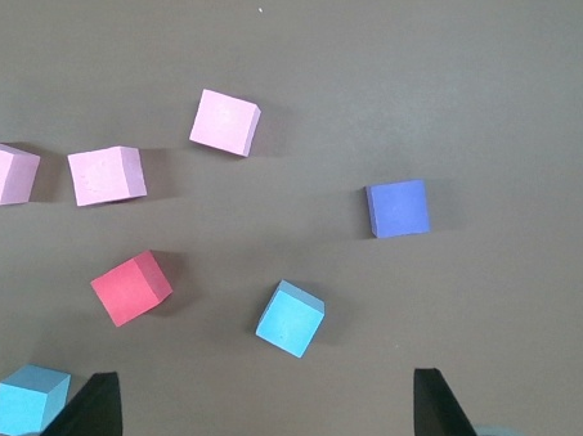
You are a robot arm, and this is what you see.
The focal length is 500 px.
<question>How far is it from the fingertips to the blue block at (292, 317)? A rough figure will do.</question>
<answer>around 0.41 m</answer>
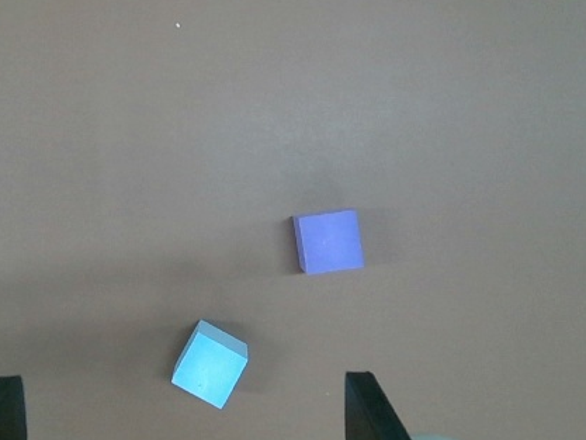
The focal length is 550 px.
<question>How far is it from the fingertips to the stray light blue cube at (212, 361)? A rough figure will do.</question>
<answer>around 0.41 m</answer>
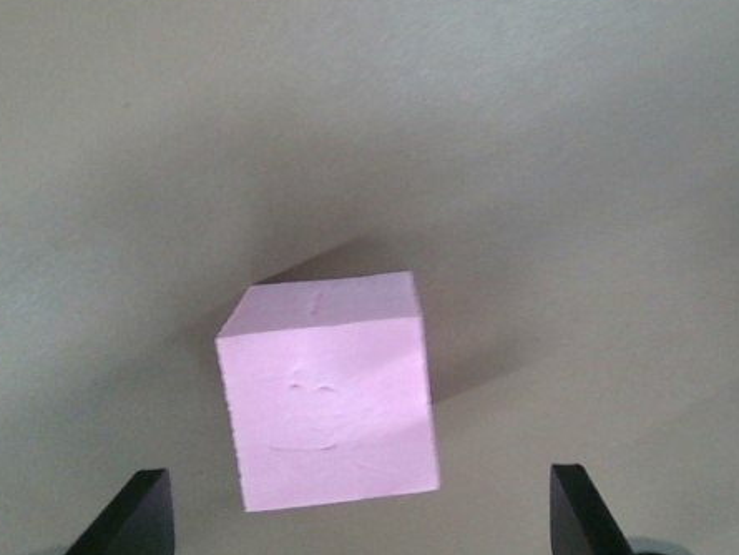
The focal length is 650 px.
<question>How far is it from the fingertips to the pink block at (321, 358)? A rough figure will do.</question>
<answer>around 0.05 m</answer>
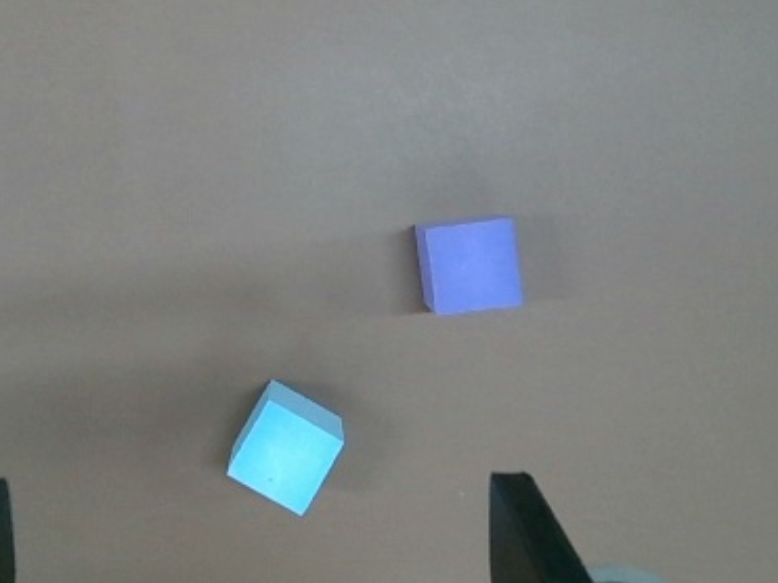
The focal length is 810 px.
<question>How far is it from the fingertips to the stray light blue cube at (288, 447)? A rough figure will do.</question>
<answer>around 0.40 m</answer>
